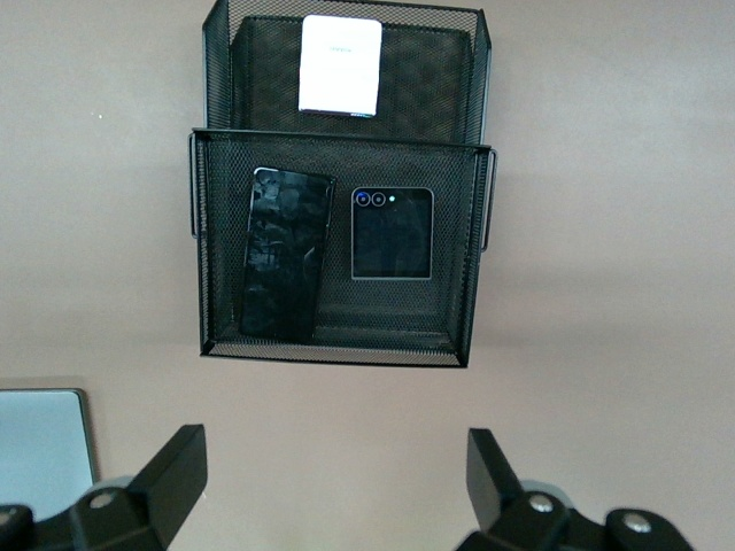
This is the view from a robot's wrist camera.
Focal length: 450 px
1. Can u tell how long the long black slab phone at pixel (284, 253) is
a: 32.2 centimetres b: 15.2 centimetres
b
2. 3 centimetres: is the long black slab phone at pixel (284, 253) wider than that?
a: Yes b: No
a
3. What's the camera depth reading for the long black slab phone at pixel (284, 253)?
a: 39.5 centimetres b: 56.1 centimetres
a
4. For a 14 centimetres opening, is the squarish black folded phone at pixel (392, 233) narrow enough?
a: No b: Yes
b
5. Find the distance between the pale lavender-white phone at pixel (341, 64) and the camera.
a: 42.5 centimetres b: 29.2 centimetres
a
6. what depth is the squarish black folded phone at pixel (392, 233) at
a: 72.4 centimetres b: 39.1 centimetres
b
